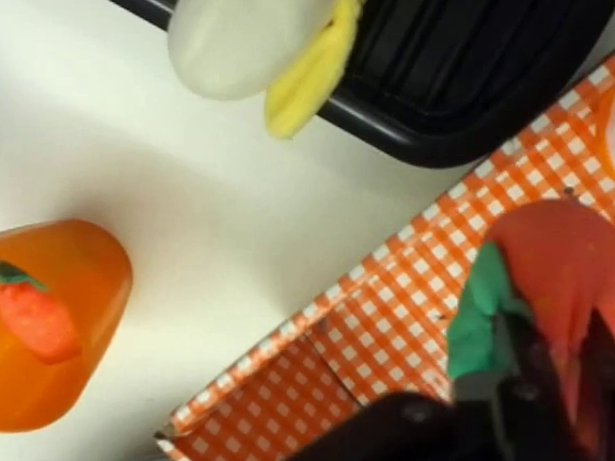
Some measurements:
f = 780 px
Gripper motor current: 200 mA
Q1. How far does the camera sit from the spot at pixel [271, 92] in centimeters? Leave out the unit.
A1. 29.4

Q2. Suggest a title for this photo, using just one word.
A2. Playtime

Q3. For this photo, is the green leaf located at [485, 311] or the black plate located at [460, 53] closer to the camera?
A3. green leaf

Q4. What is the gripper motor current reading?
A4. 200 mA

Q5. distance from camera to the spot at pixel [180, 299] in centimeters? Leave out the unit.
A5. 38.5

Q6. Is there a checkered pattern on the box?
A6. Yes, the box has an orange and white checkered pattern.

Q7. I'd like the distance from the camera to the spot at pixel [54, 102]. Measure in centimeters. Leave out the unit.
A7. 36.6

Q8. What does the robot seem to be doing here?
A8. picking up and moving soft toys

